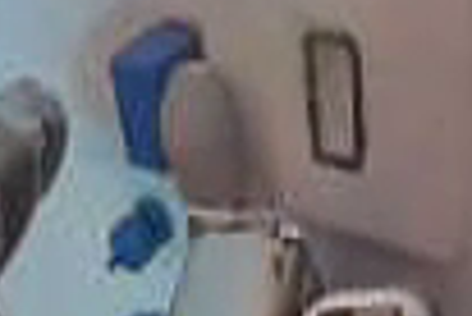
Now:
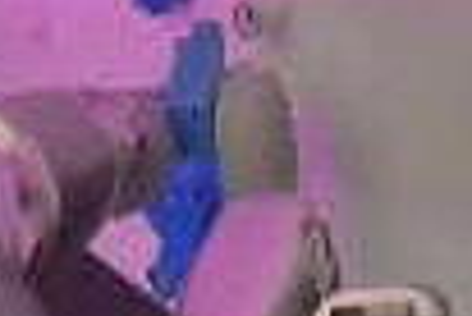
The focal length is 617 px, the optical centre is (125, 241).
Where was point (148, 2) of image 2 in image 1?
[122, 261]
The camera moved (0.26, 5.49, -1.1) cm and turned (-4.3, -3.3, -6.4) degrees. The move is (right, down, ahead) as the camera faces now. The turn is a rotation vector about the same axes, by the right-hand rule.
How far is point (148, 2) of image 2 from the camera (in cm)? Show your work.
In image 1: (122, 261)
Lens distortion: too large to triangulate
Depth by eye ≈ 19.2 cm
